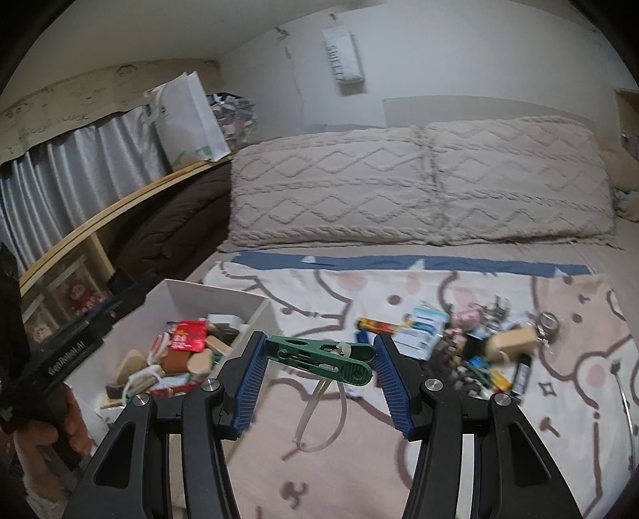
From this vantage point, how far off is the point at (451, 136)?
The camera is 56.8 cm from the point at (451, 136).

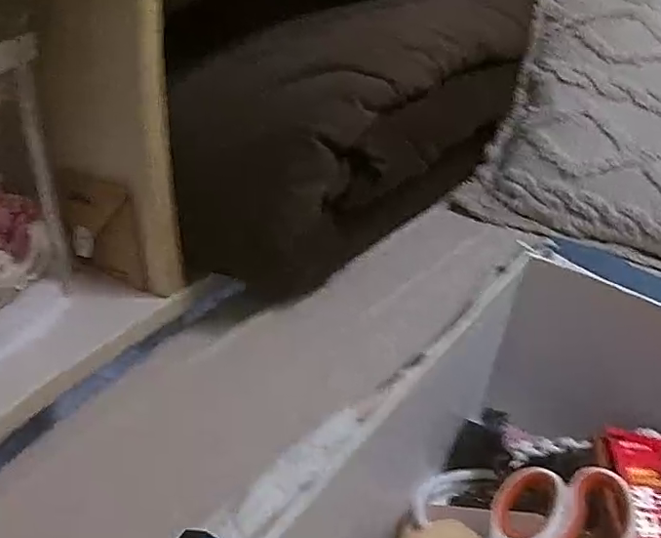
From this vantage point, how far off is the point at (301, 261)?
The camera is 45.6 cm from the point at (301, 261).

